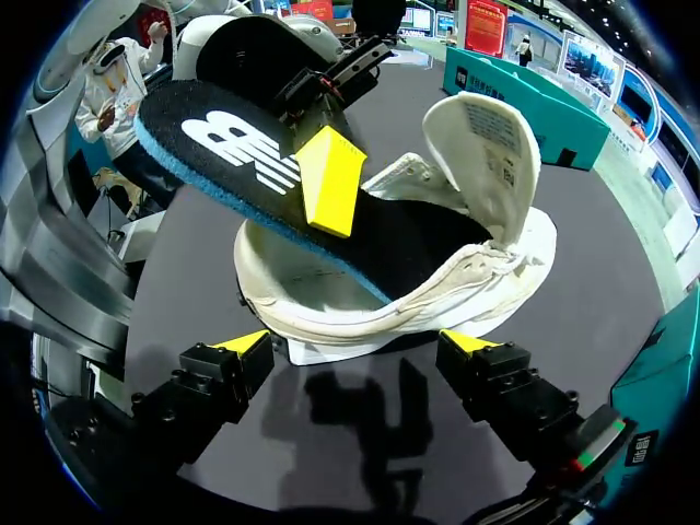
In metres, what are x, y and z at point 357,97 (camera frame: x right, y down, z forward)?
(0.001, -0.098, 0.125)

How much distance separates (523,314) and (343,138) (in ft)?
0.742

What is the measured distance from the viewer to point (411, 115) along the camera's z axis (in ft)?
1.317

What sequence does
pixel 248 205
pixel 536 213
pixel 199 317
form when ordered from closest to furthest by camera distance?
1. pixel 248 205
2. pixel 536 213
3. pixel 199 317

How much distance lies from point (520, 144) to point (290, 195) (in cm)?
9.6

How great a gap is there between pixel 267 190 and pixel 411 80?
2.395ft

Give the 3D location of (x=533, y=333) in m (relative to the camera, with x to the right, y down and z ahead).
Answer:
(0.177, 0.081, 0.169)

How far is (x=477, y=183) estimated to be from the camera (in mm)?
127

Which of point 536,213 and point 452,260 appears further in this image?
point 536,213

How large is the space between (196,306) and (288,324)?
0.171m

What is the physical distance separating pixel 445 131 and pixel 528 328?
0.199 metres

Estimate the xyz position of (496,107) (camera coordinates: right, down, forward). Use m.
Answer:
(0.059, -0.060, 0.070)

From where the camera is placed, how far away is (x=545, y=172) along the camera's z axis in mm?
300

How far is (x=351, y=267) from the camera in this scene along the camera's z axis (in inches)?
3.59

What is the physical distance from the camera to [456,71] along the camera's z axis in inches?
15.98

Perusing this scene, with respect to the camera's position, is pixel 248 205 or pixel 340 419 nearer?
pixel 248 205

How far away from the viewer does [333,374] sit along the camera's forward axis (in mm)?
172

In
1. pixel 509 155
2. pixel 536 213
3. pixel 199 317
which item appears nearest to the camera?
pixel 509 155

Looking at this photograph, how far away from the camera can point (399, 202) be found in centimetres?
15.2

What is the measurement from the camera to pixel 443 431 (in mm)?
136

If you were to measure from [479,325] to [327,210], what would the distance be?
15.9 centimetres

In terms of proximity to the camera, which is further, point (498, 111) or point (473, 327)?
point (473, 327)

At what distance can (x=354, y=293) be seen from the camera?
0.142 metres
